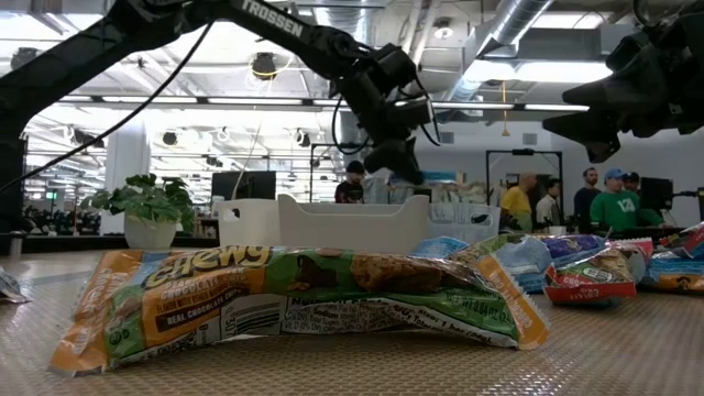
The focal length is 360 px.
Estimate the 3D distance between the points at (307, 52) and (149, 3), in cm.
21.2
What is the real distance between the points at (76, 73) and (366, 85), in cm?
37.8
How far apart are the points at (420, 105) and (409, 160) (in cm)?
9.1
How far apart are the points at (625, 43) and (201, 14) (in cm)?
54.2
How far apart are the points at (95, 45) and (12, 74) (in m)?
0.087
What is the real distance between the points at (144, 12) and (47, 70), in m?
0.127
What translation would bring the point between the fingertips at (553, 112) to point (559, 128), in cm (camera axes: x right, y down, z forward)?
1.7, 1.3, 2.0
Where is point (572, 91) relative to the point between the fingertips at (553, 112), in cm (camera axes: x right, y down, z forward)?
0.3, -1.4, -2.8
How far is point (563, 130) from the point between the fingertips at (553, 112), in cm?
3.3
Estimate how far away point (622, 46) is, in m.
0.396
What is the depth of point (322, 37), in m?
0.539
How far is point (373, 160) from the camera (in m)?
0.534
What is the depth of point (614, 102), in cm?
34.1
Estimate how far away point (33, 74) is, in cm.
40.1
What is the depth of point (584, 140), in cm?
40.6
